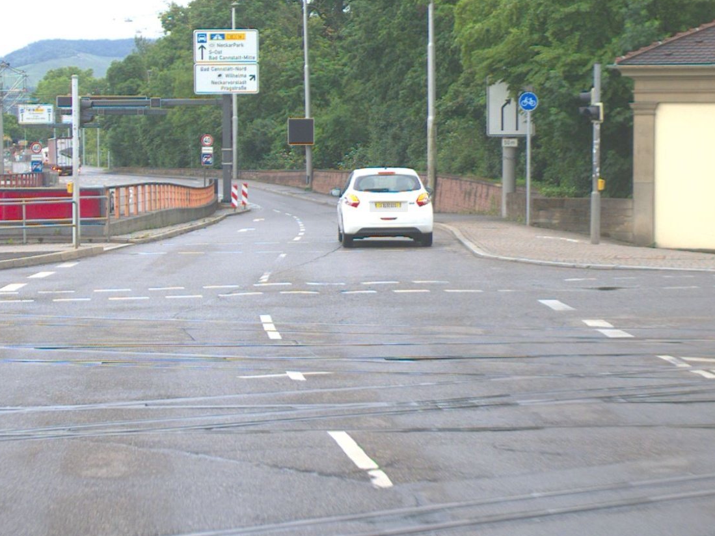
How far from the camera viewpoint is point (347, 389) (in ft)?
55.4

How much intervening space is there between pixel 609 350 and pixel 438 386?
11.4ft

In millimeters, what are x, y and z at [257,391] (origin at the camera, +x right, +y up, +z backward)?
(-747, -922, -16686)

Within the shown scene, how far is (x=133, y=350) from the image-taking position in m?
19.9

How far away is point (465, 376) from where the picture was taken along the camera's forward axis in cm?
1804

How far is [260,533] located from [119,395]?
20.9ft

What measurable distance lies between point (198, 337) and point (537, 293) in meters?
6.78

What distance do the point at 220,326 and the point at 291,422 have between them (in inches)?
305

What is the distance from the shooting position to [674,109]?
49877mm

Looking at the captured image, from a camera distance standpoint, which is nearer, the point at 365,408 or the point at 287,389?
the point at 365,408

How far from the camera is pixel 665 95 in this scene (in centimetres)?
4986

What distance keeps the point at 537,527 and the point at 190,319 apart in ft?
43.5

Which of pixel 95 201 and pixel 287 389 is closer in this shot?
pixel 287 389

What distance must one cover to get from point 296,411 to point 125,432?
1638 mm

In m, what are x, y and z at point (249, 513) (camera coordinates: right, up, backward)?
(-0.52, -1.17, -10.71)

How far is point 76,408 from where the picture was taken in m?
15.7

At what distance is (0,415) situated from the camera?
15.1m

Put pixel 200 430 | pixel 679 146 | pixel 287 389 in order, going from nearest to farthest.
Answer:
1. pixel 200 430
2. pixel 287 389
3. pixel 679 146

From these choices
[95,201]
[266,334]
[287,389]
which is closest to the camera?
[287,389]

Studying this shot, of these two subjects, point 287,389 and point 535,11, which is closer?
point 287,389

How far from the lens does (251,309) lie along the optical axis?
992 inches

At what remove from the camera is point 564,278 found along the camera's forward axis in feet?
96.9

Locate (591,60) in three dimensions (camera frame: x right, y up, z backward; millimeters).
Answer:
(5675, 4993, -54330)
